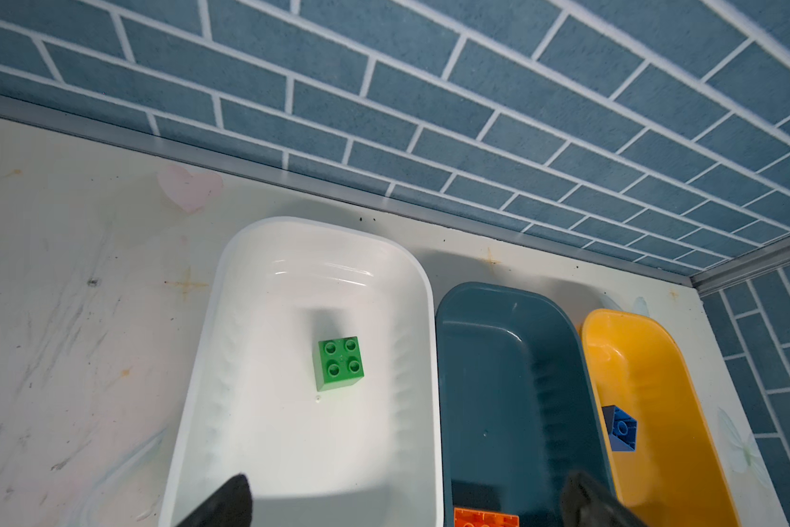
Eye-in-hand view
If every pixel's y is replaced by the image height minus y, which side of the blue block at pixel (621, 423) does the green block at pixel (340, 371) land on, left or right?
left
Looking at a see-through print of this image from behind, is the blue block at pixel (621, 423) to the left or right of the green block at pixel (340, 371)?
left
